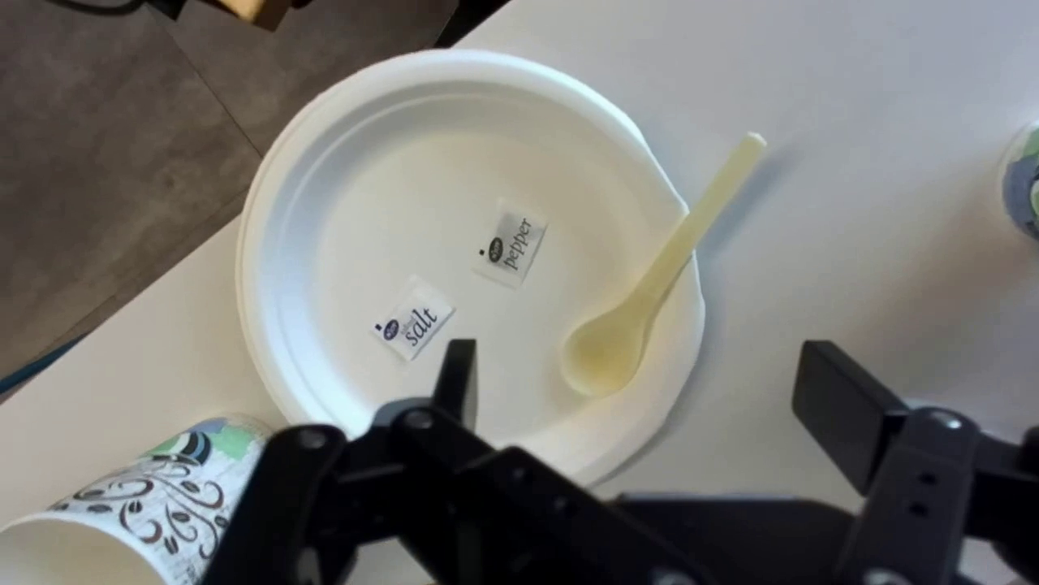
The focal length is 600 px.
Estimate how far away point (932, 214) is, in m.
0.276
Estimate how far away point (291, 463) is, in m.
0.101
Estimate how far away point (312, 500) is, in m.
0.092
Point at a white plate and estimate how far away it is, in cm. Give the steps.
Location: (390, 178)
Edge pixels: (245, 208), (704, 302)
Size in pixels = sqrt((704 - 245)^2 + (302 - 208)^2) = 469 px
Physical size ≈ 21.9 cm
Depth = focal length * physical size / size in pixels = 600 * 21.9 / 469 = 28.0 cm
